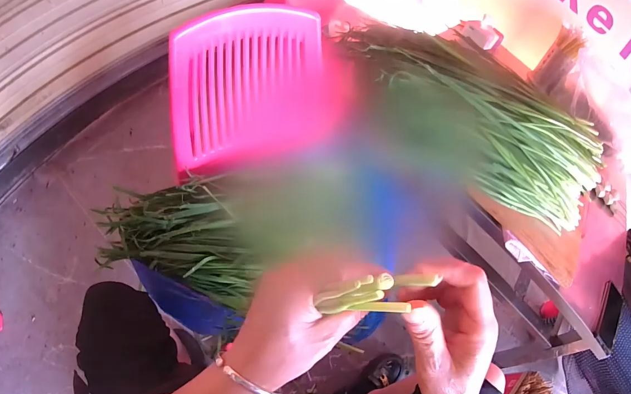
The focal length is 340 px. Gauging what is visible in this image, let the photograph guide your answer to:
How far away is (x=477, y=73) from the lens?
0.549 m

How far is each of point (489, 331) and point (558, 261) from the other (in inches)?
17.63

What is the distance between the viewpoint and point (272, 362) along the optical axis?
0.682 ft

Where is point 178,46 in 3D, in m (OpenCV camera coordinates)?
(-0.200, -0.233, 0.452)

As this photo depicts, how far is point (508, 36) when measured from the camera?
920 millimetres

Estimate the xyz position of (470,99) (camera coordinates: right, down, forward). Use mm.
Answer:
(254, -166, 508)

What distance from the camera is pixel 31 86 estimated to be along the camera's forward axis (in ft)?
2.339

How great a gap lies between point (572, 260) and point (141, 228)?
30.96 inches

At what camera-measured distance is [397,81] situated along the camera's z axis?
56.3cm

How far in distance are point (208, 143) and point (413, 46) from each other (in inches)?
17.88

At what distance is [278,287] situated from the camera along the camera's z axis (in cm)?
21.8

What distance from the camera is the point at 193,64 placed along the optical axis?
0.497 metres

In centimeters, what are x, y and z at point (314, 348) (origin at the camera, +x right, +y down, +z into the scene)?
(0.0, 10.0, 21.2)

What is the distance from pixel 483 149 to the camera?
0.537 meters

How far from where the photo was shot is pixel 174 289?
50.1 centimetres
